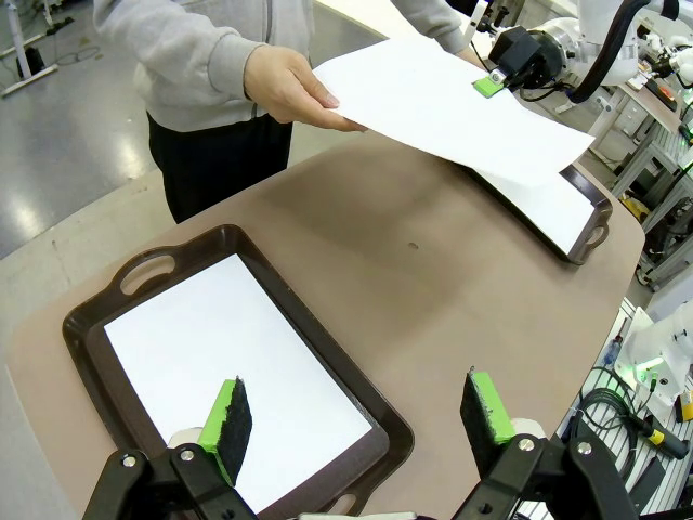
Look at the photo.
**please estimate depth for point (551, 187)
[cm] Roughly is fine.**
About 75cm.

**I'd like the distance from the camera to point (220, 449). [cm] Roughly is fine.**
About 10cm.

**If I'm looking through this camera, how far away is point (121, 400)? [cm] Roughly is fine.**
About 40cm.

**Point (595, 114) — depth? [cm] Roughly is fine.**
About 308cm.

